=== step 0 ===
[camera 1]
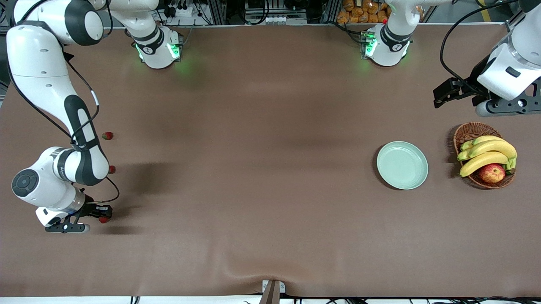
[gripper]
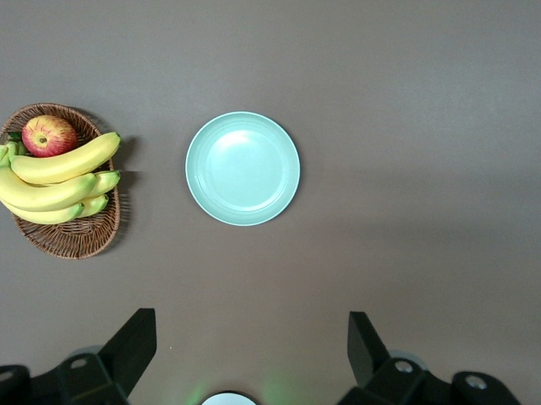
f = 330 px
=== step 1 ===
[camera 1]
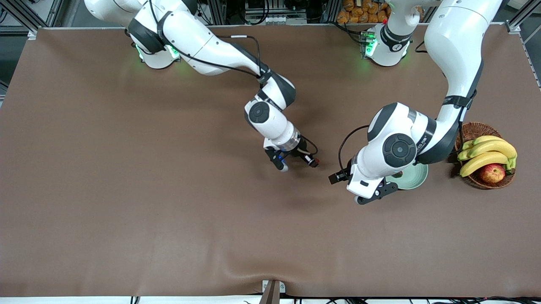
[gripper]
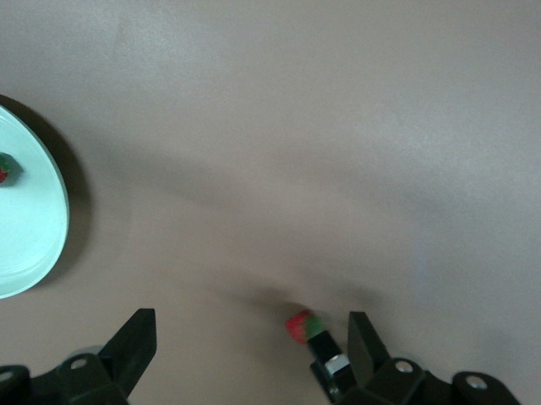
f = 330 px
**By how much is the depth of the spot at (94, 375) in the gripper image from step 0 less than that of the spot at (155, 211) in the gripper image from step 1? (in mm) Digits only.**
210

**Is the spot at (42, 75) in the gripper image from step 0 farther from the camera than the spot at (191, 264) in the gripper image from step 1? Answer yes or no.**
yes

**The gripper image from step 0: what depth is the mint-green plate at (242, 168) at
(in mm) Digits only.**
585

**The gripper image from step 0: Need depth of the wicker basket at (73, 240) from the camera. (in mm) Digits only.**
618

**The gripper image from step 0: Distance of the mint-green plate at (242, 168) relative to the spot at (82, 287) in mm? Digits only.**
410

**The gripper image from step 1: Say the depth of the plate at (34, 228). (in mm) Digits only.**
307

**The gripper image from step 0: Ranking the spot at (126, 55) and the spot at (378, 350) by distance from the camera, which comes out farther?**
spot at (126, 55)

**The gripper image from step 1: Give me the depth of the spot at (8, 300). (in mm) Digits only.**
336

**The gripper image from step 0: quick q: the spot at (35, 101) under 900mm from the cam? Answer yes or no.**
yes

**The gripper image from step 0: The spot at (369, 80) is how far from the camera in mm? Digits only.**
548

